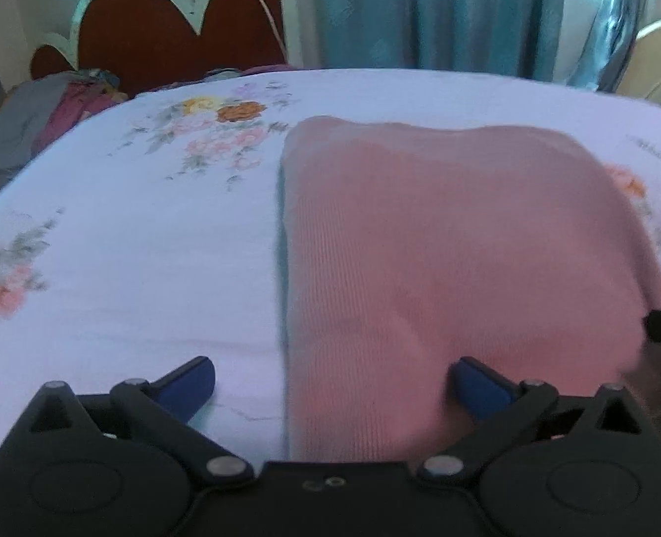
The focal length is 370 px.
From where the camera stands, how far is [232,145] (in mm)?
377

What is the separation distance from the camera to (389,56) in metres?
1.126

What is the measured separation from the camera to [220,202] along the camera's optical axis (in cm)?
30.9

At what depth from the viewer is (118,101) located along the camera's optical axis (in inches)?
46.35

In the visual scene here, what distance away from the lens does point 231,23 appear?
1097mm

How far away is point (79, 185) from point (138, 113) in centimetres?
19.6

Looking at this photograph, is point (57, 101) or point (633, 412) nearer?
point (633, 412)

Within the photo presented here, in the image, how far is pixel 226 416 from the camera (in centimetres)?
18.0

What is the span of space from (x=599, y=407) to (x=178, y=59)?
1568 millimetres

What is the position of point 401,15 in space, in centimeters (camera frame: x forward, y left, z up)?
(100.7, -23.4, 85.8)

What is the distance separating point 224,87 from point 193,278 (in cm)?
40.2

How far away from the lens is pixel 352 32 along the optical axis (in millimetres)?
1083

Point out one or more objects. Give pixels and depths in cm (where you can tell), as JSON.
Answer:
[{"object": "pink ribbed garment", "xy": [444, 254]}, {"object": "flowered bedsheet", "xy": [113, 274], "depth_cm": 25.7}, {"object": "scalloped red headboard", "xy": [181, 26], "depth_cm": 109.9}]

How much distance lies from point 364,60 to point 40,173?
1104 millimetres

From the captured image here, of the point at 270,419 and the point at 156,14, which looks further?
the point at 156,14

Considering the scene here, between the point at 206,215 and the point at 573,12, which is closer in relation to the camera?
the point at 206,215

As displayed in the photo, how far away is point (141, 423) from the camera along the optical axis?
7.2 centimetres

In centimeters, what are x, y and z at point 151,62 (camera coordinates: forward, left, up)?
(119.2, 73.2, 84.2)
